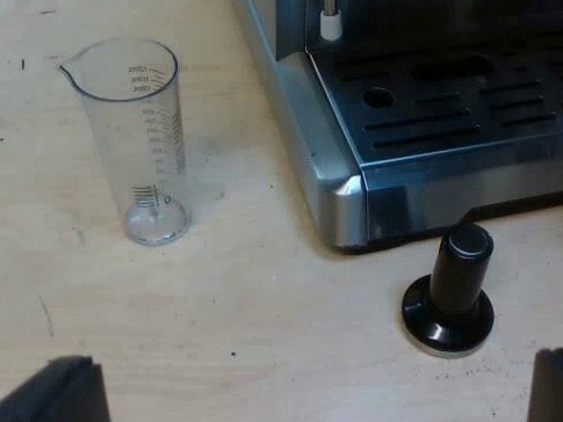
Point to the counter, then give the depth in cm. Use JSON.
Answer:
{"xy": [248, 335], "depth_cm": 38.1}

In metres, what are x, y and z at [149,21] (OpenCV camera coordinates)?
(-0.106, -0.152, 0.580)

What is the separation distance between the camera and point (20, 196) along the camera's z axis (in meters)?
0.451

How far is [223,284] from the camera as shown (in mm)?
405

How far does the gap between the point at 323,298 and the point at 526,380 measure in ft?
0.383

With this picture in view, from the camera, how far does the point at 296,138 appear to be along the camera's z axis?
422mm

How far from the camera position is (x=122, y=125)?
1.113ft

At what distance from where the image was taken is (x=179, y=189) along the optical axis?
0.392 meters

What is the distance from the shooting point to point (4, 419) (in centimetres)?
9.2

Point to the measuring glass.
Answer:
(144, 143)

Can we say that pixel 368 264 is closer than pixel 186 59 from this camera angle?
Yes

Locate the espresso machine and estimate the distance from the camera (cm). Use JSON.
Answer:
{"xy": [481, 91], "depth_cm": 43.3}

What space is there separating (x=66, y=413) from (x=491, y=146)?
1.124 feet

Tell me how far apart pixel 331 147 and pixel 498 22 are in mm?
169

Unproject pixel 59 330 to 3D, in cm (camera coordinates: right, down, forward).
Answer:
(-12.0, 6.5, 38.4)

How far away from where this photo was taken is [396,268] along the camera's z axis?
411mm

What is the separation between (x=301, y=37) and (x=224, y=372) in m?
0.217

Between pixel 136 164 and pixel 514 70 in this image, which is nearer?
pixel 136 164

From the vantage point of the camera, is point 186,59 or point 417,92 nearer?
point 417,92

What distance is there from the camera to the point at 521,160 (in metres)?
0.399

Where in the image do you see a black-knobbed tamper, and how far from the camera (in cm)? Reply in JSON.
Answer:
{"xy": [452, 295], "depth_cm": 35.0}
